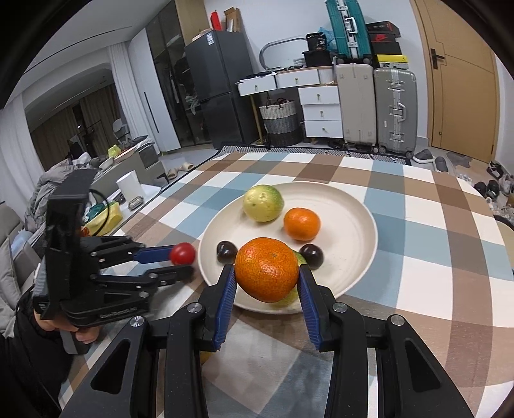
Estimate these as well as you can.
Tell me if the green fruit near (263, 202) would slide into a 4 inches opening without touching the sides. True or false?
true

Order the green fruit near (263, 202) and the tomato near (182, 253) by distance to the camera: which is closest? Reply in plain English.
The tomato, by the look of it.

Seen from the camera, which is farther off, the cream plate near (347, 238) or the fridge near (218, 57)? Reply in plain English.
That would be the fridge.

